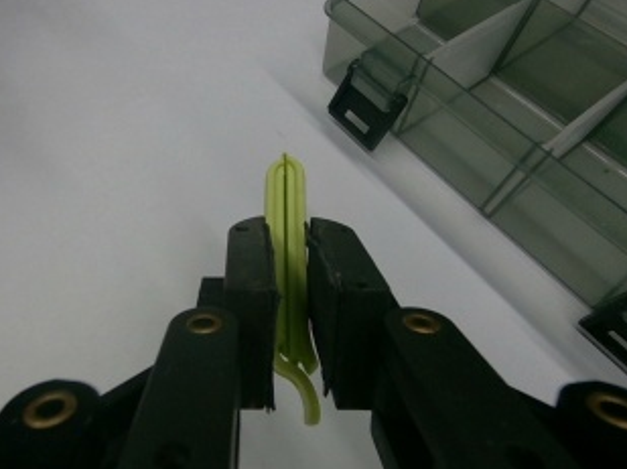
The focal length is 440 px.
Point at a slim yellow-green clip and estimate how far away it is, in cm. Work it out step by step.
Position in the image: (295, 366)
Edge pixels: (284, 155), (297, 388)
Span in pixels = sqrt((297 - 284)**2 + (388 - 155)**2) = 233 px
True span ~ 4.9 cm
Distance from the camera = focal length * true span / span in pixels = 440 * 4.9 / 233 = 9.3 cm
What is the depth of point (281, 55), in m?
0.212
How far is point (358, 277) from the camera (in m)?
0.076
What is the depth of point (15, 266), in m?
0.159
